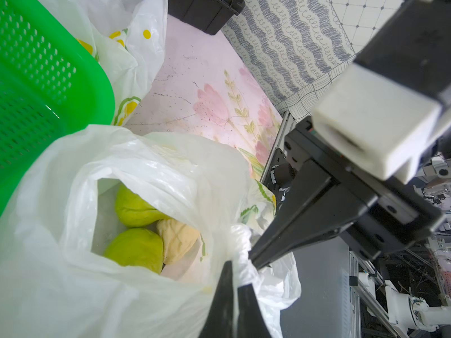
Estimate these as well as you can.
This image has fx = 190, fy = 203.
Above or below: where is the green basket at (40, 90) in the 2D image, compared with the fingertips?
Above.
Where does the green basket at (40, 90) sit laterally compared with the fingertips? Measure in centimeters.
Left by 24.6 centimeters.
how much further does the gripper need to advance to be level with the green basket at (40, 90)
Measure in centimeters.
19.1 centimeters.
